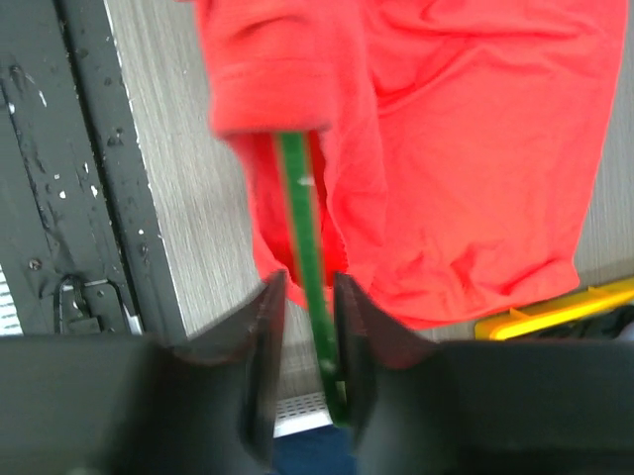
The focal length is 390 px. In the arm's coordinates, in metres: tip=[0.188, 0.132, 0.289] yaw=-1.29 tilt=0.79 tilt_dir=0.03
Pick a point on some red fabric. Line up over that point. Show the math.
Red fabric: at (457, 114)
Where the gripper would land: (252, 225)
Offset right in the image: about 0.235 m
Offset up in the image: about 0.126 m
Image right, in the arm's axes = (cos(yaw), sin(yaw)) = (cos(-1.29), sin(-1.29)) = (0.277, -0.961)
Image up, in the arm's axes = (-sin(yaw), cos(yaw)) = (0.961, 0.277)
Move = offset right * image right + offset up * image up = 0.235 * (0.277, -0.961) + 0.126 * (0.961, 0.277) = (0.186, -0.191) m
Target = tip + move = (0.188, 0.132) + (0.186, -0.191) = (0.374, -0.059) m
Length of the move = sqrt(0.186^2 + (-0.191)^2) = 0.267 m
Lined up before the move (within 0.02 m)? 0.267 >= 0.02, so no
